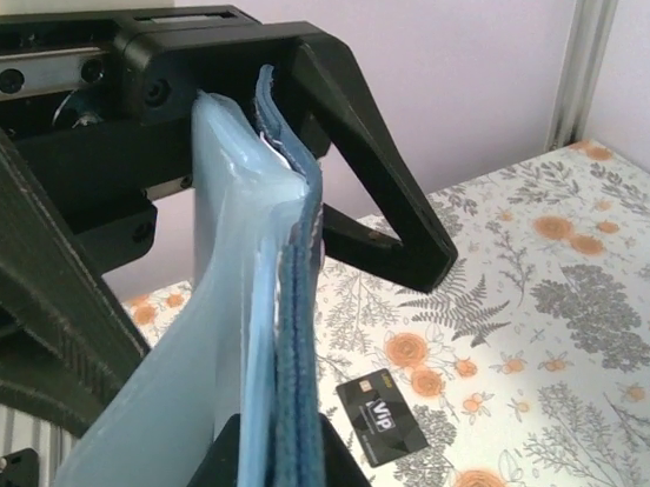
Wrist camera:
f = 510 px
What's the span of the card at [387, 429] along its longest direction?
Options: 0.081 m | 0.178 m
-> 0.081 m
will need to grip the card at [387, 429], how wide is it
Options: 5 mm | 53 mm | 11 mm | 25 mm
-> 53 mm
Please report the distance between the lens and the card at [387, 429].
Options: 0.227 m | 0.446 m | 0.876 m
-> 0.446 m
